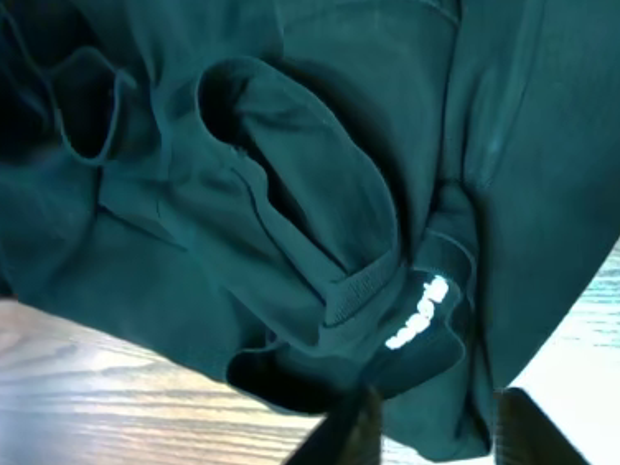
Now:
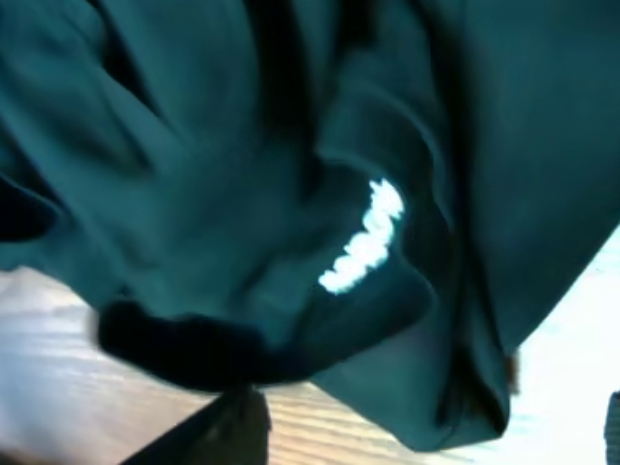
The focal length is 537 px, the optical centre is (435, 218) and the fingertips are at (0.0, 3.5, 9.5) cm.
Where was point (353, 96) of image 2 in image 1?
[433, 238]
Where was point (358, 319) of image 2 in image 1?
[407, 367]
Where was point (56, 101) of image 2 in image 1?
[214, 215]
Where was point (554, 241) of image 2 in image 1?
[532, 321]
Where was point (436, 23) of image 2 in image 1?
[475, 201]
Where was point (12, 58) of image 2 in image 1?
[182, 186]
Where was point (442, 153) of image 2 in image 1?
[475, 268]
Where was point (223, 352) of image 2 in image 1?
[309, 387]
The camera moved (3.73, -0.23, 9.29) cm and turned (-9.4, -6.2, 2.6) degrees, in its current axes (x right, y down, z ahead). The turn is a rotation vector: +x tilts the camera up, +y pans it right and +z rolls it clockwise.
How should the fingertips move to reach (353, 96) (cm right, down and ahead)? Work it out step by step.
In image 1: (433, 238)
Lens distortion: small
Without the rotation = (433, 238) rotated by (9.4, 6.2, -2.6) degrees = (491, 148)
Disparity in x = 491 - 353 = 138 px
Pixels from centre = 491 - 435 = 56 px
Depth = (focal length × move right - pixels from centre × move ahead) / disparity = (537 × 3.73 - 56 × 9.29) / 138 = (2003.01 - 520.24) / 138 = 1482.77 / 138 = 10.7 cm
Right of the camera = (x - centre x) × depth / focal length = (353 - 435) × 10.7 / 537 = -1.6 cm
Down from the camera = (y - centre y) × depth / focal length = (96 - 218) × 10.7 / 537 = -2.4 cm
From the fingertips = (right, down, depth) - fingertips = (-1.6, -2.4, 10.7) - (0.0, 3.5, 9.5) = (-1.6, -5.9, 1.2) cm
Between the fingers? no
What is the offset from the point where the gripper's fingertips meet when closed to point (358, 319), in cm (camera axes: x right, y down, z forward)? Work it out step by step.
In image 1: (407, 367)
Lens distortion: small
Without the rotation = (407, 367) rotated by (9.4, 6.2, -2.6) degrees = (470, 275)
Disparity in x = 470 - 358 = 112 px
Pixels from centre = 470 - 435 = 35 px
Depth = (focal length × move right - pixels from centre × move ahead) / disparity = (537 × 3.73 - 35 × 9.29) / 112 = (2003.01 - 325.15) / 112 = 1677.86 / 112 = 15.0 cm
Right of the camera = (x - centre x) × depth / focal length = (358 - 435) × 15.0 / 537 = -2.2 cm
Down from the camera = (y - centre y) × depth / focal length = (319 - 218) × 15.0 / 537 = 2.8 cm
From the fingertips = (right, down, depth) - fingertips = (-2.2, 2.8, 15.0) - (0.0, 3.5, 9.5) = (-2.2, -0.7, 5.5) cm
Between the fingers? no
